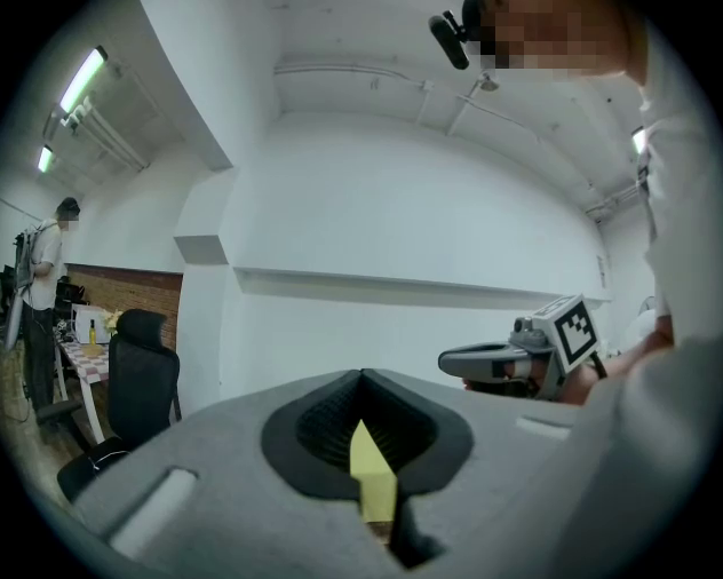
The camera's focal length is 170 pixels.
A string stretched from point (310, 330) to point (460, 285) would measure 1067 mm.
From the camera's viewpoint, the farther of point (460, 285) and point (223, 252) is point (460, 285).
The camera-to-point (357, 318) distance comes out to 1135 mm.
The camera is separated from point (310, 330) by 1101 mm.
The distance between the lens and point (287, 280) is 1136 mm.
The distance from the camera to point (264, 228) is 1011 mm.
